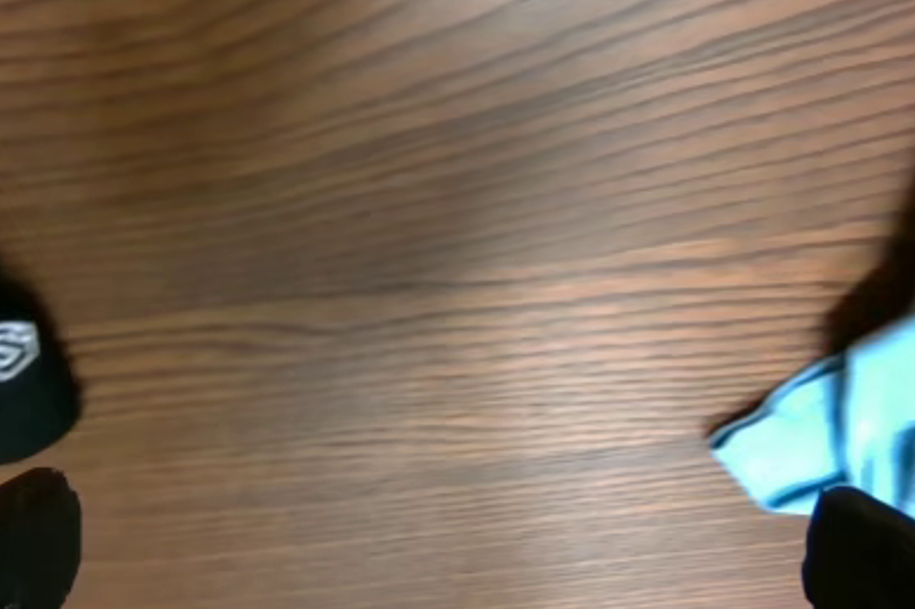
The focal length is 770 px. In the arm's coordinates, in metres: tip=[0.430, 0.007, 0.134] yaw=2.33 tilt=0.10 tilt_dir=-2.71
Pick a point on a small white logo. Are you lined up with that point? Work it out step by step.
Small white logo: pixel (3, 348)
Where the gripper would land: (431, 188)
Offset right in the image: about -0.127 m
Offset up in the image: about -0.045 m
Image right, in the arm's axes = (cos(yaw), sin(yaw)) = (cos(2.33), sin(2.33)) = (-0.688, 0.725)
Image up, in the arm's axes = (-sin(yaw), cos(yaw)) = (-0.725, -0.688)
Move = offset right * image right + offset up * image up = -0.127 * (-0.688, 0.725) + (-0.045) * (-0.725, -0.688) = (0.120, -0.061) m
New position = tip + move = (0.430, 0.007) + (0.120, -0.061) = (0.550, -0.054) m
Length of the move = sqrt(0.120^2 + (-0.061)^2) = 0.135 m
Lined up (within 0.02 m)? 0.135 >= 0.02, so no
